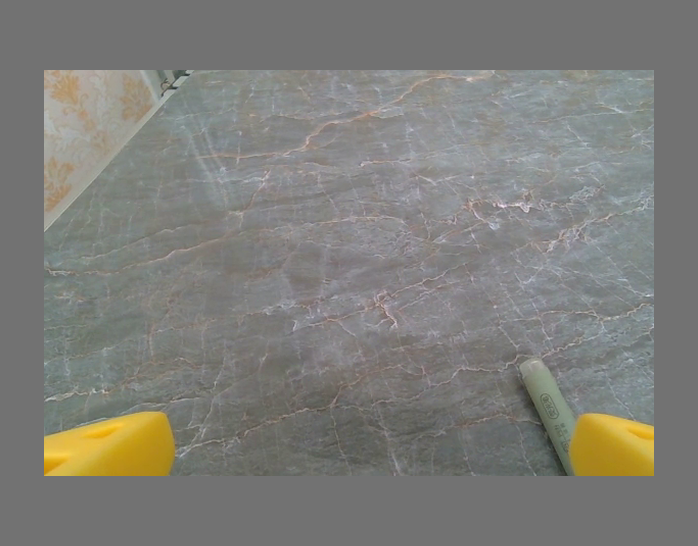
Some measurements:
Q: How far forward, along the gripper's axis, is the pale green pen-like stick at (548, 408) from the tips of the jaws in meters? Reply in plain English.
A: In the gripper's forward direction, the gap from the tips to the pale green pen-like stick at (548, 408) measures 0.053 m.
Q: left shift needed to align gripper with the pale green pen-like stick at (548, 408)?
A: No
